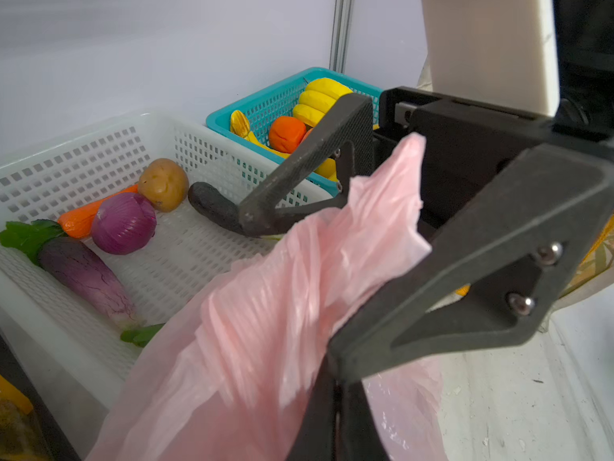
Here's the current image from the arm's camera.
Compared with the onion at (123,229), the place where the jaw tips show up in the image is lower.
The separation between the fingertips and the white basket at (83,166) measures 0.45 m.
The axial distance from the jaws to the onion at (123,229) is 0.22 m.
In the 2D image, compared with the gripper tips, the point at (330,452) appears lower.
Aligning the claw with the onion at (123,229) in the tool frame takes 0.26 m left and 0.07 m down.
